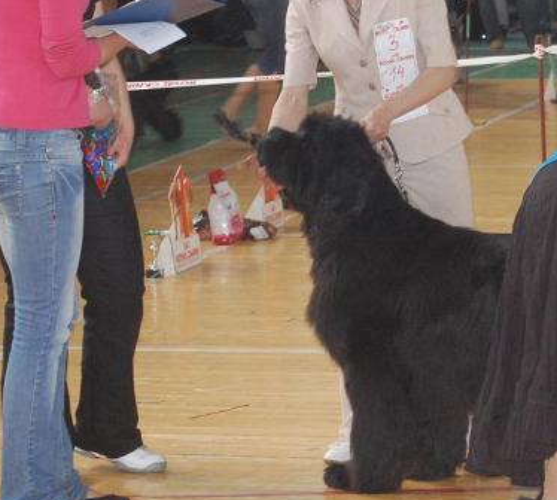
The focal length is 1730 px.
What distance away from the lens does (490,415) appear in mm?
3844

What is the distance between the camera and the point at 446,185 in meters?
4.58

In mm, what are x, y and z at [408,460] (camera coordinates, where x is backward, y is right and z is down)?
(-4392, 330, 533)

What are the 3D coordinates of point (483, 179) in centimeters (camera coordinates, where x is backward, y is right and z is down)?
(-942, 112, -39)

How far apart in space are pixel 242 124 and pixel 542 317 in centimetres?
796

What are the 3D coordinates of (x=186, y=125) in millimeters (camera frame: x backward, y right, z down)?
(-12105, -640, -869)

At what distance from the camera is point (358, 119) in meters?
4.55

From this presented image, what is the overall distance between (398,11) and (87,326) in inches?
45.7

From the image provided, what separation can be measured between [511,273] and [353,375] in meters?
0.65

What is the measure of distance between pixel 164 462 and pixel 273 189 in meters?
3.69

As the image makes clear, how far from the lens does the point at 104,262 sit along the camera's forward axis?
174 inches

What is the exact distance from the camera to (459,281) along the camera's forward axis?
4.22 meters

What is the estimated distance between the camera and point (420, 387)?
4.32m

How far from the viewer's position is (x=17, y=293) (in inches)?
158

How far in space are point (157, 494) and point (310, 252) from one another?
749mm

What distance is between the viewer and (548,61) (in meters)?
14.6

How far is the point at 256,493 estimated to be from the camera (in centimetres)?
448

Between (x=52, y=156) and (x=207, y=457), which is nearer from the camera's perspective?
(x=52, y=156)

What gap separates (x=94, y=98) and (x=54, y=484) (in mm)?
935

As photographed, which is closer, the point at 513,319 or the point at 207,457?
the point at 513,319
